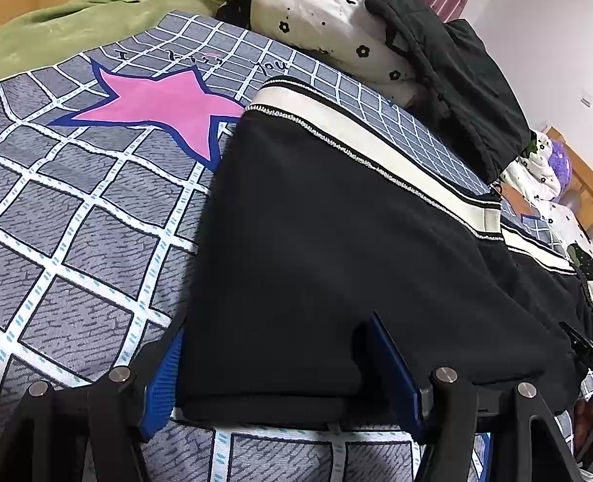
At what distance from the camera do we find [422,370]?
7.7 centimetres

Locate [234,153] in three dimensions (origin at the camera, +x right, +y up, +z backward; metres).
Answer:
(-0.035, 0.051, -0.166)

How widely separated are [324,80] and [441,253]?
35.1 centimetres

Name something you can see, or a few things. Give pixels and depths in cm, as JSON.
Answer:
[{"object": "black pants", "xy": [337, 250], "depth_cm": 14.4}, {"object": "checked bedsheet", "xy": [33, 230], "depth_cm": 8.8}, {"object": "pink star", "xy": [161, 108], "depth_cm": 19.2}]

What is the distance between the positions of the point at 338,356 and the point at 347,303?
2.4 cm

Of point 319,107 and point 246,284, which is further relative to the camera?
point 319,107

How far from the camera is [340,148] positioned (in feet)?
0.706

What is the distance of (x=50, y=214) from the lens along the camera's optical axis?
0.097 metres

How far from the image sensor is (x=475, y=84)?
1.584ft

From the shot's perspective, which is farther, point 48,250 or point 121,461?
point 48,250

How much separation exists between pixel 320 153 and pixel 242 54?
28.3 cm

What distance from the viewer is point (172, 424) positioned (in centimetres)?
7.4

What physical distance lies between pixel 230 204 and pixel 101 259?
6.3 centimetres

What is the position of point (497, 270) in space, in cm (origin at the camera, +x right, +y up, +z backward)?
(18.6, -2.8, -23.2)

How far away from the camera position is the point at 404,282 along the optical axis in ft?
0.505

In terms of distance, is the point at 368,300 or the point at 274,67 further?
the point at 274,67

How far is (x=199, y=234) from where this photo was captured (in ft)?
0.440

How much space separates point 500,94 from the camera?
50.8 cm
